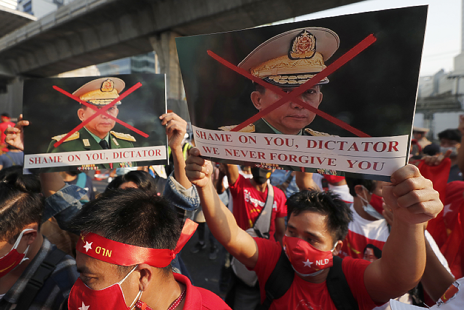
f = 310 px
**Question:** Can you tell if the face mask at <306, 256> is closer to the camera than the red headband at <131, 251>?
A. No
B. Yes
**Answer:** A

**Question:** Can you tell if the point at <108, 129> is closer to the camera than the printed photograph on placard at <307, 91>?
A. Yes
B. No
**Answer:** B

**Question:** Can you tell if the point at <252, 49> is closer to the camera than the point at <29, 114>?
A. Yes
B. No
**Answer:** A

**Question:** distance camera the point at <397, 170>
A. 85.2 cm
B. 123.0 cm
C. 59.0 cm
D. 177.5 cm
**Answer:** C

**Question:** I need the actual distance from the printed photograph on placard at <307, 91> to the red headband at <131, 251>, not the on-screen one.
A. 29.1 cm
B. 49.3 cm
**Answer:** B

